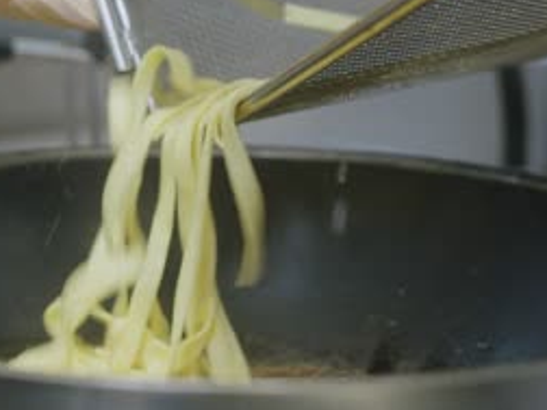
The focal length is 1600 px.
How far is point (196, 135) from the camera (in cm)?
70.8
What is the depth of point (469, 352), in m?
0.736
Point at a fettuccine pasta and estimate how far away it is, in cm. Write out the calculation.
Pixel: (172, 226)
Edge pixels: (129, 374), (189, 61)
Size in the image = √((189 − 129)² + (374 − 61)²) = 319 px
Actual size ≈ 14.0 cm
Distance = focal length × actual size ÷ size in the image = 1600 × 14.0 ÷ 319 = 70.2 cm
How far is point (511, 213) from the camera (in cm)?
72.5
